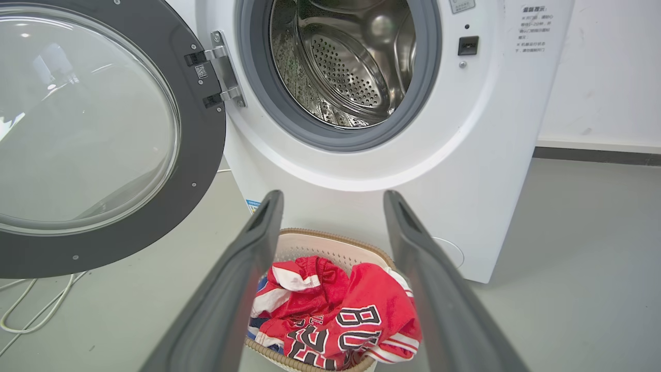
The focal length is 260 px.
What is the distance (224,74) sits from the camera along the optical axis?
0.49m

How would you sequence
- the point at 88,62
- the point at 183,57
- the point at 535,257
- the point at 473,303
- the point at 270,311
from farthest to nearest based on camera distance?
the point at 535,257 → the point at 270,311 → the point at 183,57 → the point at 88,62 → the point at 473,303

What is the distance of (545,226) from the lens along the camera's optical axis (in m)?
0.65

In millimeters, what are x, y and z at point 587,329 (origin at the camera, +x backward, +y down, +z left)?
(-446, 273, -486)

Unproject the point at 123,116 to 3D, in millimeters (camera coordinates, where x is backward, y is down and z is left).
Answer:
(-397, -107, 326)

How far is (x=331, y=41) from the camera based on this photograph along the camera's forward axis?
73.9 cm

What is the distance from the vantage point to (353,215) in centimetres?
55.7

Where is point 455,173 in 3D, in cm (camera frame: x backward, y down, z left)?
(-40.2, -1.6, -20.2)

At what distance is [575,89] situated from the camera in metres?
0.73

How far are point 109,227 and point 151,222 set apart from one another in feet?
0.22

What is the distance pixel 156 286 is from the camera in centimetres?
70.5

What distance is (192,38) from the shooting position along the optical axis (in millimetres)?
422

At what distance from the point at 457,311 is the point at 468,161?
14.72 inches

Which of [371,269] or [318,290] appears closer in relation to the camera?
[371,269]

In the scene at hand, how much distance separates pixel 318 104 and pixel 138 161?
1.581ft

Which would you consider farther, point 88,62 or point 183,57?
point 183,57

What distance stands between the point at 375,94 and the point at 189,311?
0.80 metres

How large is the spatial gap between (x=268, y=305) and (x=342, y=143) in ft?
1.13

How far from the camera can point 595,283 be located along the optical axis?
0.51 m

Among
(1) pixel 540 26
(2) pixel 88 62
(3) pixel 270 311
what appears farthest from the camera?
(3) pixel 270 311

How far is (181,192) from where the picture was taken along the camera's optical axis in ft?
1.65

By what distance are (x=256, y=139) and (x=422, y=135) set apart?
345mm

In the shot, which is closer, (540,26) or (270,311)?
(540,26)
